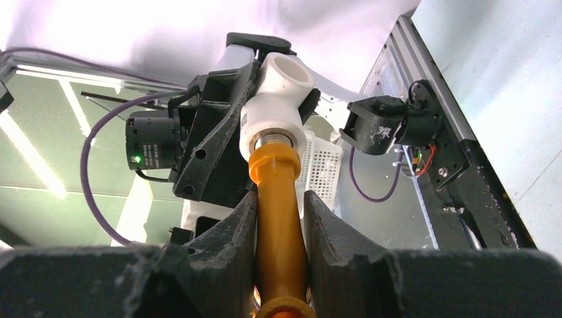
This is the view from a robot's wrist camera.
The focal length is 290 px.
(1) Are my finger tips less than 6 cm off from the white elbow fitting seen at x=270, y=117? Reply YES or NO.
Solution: YES
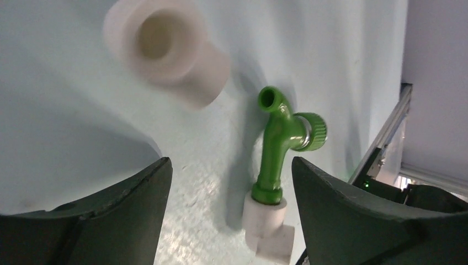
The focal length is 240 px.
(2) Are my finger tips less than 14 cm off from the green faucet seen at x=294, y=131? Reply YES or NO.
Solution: YES
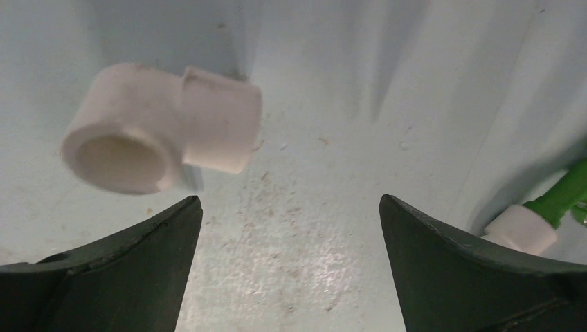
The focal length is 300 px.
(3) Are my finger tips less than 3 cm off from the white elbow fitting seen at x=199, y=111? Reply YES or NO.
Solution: NO
